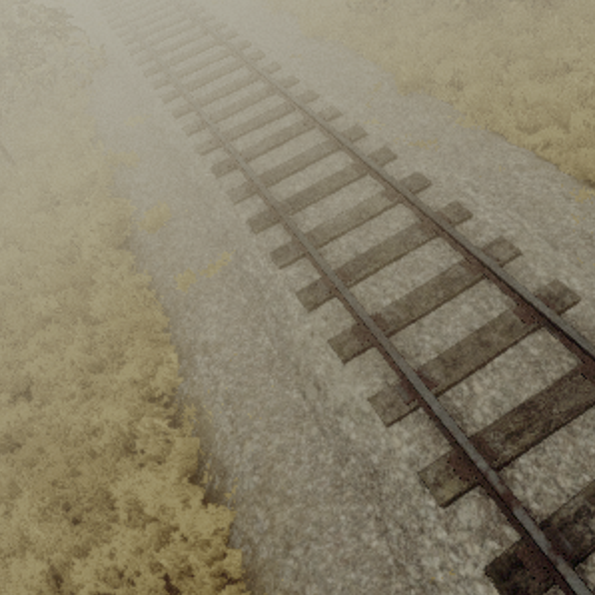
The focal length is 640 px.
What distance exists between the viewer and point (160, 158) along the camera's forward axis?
12.8 metres

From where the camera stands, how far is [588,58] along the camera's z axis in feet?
34.8

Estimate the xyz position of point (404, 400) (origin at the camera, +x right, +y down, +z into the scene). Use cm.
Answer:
(112, 102, 649)

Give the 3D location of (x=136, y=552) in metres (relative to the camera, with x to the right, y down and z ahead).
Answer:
(-1.56, 2.56, 7.14)

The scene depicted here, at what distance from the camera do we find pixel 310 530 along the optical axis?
619cm

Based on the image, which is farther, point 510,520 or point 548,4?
point 548,4

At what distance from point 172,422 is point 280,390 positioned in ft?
5.54

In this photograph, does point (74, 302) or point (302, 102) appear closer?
point (74, 302)

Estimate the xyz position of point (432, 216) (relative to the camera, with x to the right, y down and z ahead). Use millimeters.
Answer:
(1773, -1063, 8061)

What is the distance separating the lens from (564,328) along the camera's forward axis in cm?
613

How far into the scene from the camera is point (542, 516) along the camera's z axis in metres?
5.25

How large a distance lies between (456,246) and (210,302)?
3.47 meters

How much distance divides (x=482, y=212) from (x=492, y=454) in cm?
356

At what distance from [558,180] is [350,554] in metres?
5.53

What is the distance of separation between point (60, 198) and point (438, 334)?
9.33m

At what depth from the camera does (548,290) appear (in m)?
6.75

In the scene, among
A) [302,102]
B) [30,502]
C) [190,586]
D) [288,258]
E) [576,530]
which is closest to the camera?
[576,530]

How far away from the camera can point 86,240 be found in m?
11.2

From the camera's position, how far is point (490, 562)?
17.0 feet

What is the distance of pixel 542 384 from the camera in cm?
607

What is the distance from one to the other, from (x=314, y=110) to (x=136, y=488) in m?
7.33

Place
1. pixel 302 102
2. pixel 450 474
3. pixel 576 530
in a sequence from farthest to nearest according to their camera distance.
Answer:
pixel 302 102 → pixel 450 474 → pixel 576 530

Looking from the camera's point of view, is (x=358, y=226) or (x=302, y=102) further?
(x=302, y=102)
